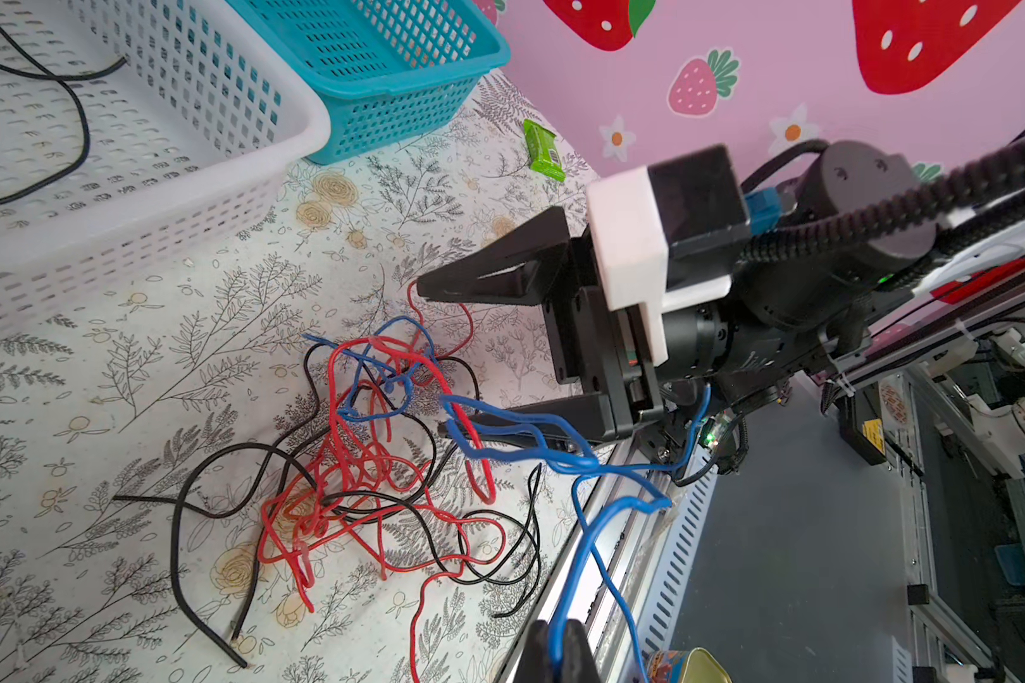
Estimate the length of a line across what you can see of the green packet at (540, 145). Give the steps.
Real size ~ 7.7 cm
Edge pixels: (534, 122), (549, 177)
Size in pixels = sqrt((549 - 534)**2 + (177 - 122)**2) = 57 px
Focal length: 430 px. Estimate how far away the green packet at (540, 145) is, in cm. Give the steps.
Distance from the camera = focal length * real size / size in pixels = 430 * 7.7 / 57 = 58.1 cm
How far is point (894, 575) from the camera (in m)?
0.61
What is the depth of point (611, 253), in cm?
13.5
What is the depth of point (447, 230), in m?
0.45
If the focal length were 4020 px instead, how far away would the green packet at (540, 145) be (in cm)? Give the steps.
Distance from the camera = focal length * real size / size in pixels = 4020 * 7.7 / 57 = 543.1 cm
